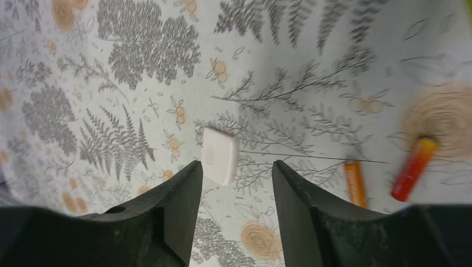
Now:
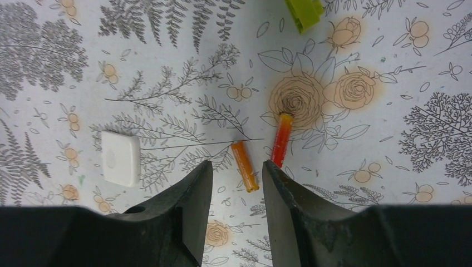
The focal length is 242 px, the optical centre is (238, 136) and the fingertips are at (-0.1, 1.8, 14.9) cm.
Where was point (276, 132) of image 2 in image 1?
[409, 158]
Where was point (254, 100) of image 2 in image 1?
[384, 117]
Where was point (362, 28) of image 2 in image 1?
out of view
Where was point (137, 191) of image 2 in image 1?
[230, 190]
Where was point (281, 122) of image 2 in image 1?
[419, 148]
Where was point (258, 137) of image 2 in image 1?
[380, 159]
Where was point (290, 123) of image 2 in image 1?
[432, 151]
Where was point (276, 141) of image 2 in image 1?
[407, 170]
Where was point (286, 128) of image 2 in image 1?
[423, 155]
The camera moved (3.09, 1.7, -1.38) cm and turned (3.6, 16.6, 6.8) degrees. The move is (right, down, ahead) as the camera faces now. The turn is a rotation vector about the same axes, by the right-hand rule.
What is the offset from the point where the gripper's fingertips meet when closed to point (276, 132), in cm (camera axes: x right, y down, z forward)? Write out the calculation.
Match in image 1: (409, 158)
Lens distortion: small
Corrected for the turn = (409, 158) rotated by (-3.6, -16.6, -6.8) degrees = (322, 155)
Disparity in x = 322 - 276 = 46 px
Pixels from centre = 322 - 238 = 84 px
Depth = (focal length * move right - pixels from centre * move ahead) / disparity = (242 * 3.09 - 84 * (-1.38)) / 46 = (747.78 - (-115.92)) / 46 = 863.7 / 46 = 18.8 cm
Right of the camera = (x - centre x) * depth / focal length = (276 - 238) * 18.8 / 242 = 3.0 cm
Down from the camera = (y - centre y) * depth / focal length = (132 - 136) * 18.8 / 242 = -0.3 cm
From the fingertips = (right, down, depth) - fingertips = (3.0, -0.3, 18.8) - (-0.1, 1.8, 14.9) = (3.1, -2.1, 3.9) cm
Between the fingers? no
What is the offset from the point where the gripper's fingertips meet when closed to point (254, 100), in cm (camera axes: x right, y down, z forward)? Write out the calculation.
Match in image 1: (384, 117)
Lens distortion: small
Corrected for the turn = (384, 117) rotated by (-3.6, -16.6, -6.8) degrees = (298, 122)
Disparity in x = 298 - 254 = 44 px
Pixels from centre = 298 - 238 = 60 px
Depth = (focal length * move right - pixels from centre * move ahead) / disparity = (242 * 3.09 - 60 * (-1.38)) / 44 = (747.78 - (-82.8)) / 44 = 830.58 / 44 = 18.9 cm
Right of the camera = (x - centre x) * depth / focal length = (254 - 238) * 18.9 / 242 = 1.2 cm
Down from the camera = (y - centre y) * depth / focal length = (100 - 136) * 18.9 / 242 = -2.8 cm
From the fingertips = (right, down, depth) - fingertips = (1.2, -2.8, 18.9) - (-0.1, 1.8, 14.9) = (1.3, -4.6, 4.0) cm
Between the fingers? no
